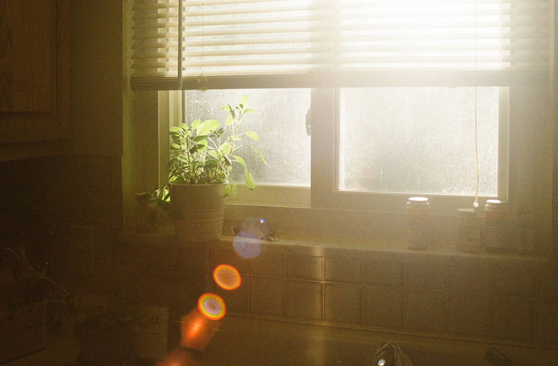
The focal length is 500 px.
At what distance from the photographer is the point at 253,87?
58.9 inches

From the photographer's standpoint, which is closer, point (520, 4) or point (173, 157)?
point (520, 4)

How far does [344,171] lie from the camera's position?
156 cm

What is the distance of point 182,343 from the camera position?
5.09 ft

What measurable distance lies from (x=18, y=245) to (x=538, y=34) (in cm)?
158

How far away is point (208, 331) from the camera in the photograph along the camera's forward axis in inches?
60.0

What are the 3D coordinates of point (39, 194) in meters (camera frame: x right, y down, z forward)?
(-0.82, 0.04, 1.71)

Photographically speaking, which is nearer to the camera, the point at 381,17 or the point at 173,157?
the point at 381,17

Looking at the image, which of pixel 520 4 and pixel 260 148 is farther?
pixel 260 148

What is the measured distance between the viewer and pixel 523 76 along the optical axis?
130 cm

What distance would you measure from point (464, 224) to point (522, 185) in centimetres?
21

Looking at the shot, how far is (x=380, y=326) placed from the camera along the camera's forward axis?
1400 millimetres

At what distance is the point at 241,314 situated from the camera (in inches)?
60.3

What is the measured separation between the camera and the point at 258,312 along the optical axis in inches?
59.6

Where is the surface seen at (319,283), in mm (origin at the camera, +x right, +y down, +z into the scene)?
(118, 292, 1450)

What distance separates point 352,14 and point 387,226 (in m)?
0.62

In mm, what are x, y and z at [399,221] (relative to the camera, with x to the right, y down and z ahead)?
(355, 114, 1463)

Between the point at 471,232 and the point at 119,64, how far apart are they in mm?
1185

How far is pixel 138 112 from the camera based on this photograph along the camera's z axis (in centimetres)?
167

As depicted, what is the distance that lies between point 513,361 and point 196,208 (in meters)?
0.95

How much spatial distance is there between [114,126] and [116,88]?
0.40 ft
